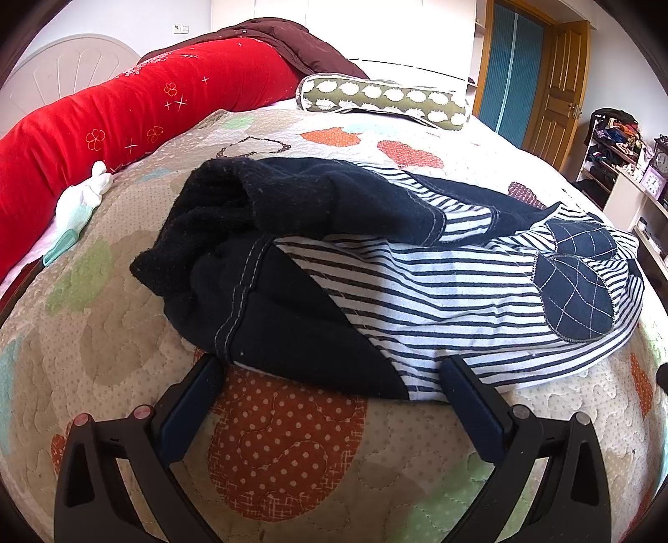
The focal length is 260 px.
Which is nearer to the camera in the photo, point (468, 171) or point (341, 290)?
point (341, 290)

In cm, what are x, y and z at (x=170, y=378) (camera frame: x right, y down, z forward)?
(-7.4, 4.4, 9.4)

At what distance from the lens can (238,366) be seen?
10.0cm

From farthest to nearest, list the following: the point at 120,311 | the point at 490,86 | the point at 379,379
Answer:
the point at 490,86 → the point at 120,311 → the point at 379,379

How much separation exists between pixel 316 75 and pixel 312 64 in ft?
0.747

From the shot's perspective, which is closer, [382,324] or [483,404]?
[483,404]

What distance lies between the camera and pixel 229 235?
127mm

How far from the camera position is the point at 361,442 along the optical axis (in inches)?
3.23

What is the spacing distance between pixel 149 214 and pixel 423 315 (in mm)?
230

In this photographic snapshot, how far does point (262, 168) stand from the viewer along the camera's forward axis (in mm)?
105

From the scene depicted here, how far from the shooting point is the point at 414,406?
0.092 metres

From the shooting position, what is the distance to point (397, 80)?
1457 millimetres

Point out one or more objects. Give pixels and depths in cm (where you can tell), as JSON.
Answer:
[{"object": "white-dotted orange heart", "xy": [284, 442], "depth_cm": 8.1}, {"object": "beige quilt", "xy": [104, 355]}, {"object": "olive pillow", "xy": [384, 97], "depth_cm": 45.6}, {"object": "pants", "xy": [417, 292], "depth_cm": 12.2}, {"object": "red bolster", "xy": [125, 117]}]

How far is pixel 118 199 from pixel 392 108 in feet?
1.814

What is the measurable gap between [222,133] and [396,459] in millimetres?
495

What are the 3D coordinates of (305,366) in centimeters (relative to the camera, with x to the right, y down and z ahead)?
(-1.0, 3.3, 9.6)

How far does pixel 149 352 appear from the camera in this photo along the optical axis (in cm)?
10.1

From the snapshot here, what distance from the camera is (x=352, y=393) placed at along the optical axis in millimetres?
95
